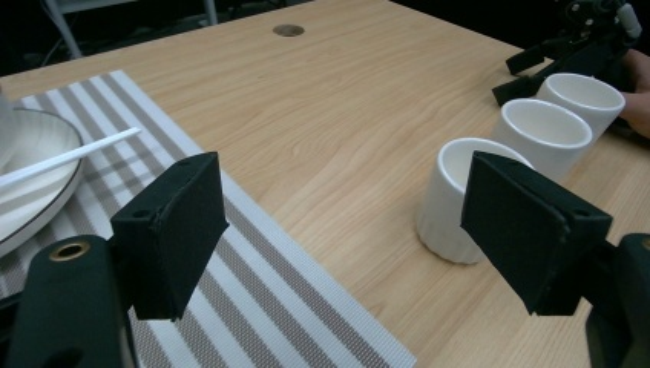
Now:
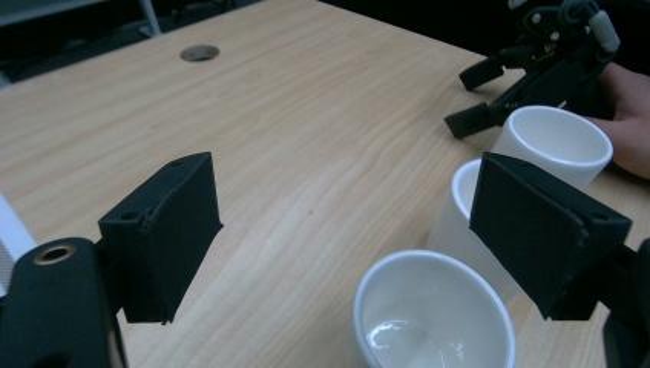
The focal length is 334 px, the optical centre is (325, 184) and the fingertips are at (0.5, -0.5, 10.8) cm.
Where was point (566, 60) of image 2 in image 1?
[597, 42]
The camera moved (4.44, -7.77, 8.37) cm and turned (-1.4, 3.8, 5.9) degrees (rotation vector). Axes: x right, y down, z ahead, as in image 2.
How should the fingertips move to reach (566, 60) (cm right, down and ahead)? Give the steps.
Same point in image 1: (597, 42)
Lens distortion: small
Corrected for the turn = (597, 42) rotated by (1.4, -3.8, -5.9) degrees = (549, 14)
Parallax in y = 14 - 60 = -46 px
Pixels from centre = 14 - 184 = -170 px
Depth = (focal length · move down - pixels from centre · move ahead) / parallax = (334 · (-7.77) - (-170) · 8.37) / (-46) = (-2595.18 - (-1422.9)) / (-46) = -1172.28 / (-46) = 25.5 cm
Right of the camera ≈ 18.7 cm
Down from the camera ≈ -9.5 cm
From the fingertips = (right, down, depth) - fingertips = (18.7, -9.5, 25.5) - (0.5, -0.5, 10.8) = (18.2, -9.0, 14.7) cm
Would the fingertips close on that exact spot? no
